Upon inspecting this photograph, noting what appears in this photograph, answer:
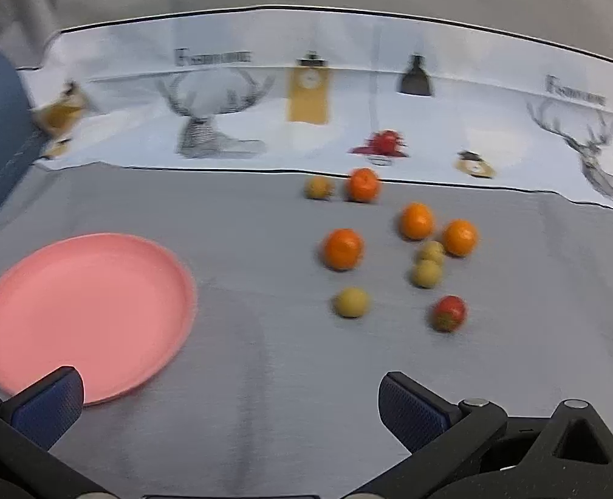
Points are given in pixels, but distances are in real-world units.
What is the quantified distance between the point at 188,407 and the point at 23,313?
7.38 inches

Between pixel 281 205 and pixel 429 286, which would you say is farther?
pixel 281 205

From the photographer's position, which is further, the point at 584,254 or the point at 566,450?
the point at 584,254

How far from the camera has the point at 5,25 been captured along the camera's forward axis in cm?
57.4

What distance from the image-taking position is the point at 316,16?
60.9 centimetres

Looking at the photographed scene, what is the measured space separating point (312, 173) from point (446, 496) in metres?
0.532

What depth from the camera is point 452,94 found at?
0.688m

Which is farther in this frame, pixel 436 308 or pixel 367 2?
pixel 367 2

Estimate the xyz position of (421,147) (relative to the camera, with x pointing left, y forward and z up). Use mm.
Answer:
(-170, 635, 146)

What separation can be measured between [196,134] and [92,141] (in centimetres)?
16.4

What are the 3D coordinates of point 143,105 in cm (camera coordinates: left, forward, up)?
(25.5, 67.4, 23.5)

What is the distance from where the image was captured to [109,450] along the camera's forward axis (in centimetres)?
28.6

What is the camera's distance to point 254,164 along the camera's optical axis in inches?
23.13

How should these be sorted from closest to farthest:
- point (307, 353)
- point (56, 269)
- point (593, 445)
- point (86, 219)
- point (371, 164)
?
point (593, 445)
point (307, 353)
point (56, 269)
point (86, 219)
point (371, 164)

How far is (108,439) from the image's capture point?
0.958 feet

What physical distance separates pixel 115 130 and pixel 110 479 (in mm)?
527

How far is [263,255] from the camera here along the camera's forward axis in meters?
0.459

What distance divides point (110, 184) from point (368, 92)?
410 millimetres

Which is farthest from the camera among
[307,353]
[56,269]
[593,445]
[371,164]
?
[371,164]

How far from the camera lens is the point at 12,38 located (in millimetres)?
564

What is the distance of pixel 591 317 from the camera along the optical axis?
413mm

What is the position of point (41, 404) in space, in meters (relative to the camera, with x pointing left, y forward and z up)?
(0.064, 0.093, -0.038)

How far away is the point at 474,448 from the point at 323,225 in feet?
1.411
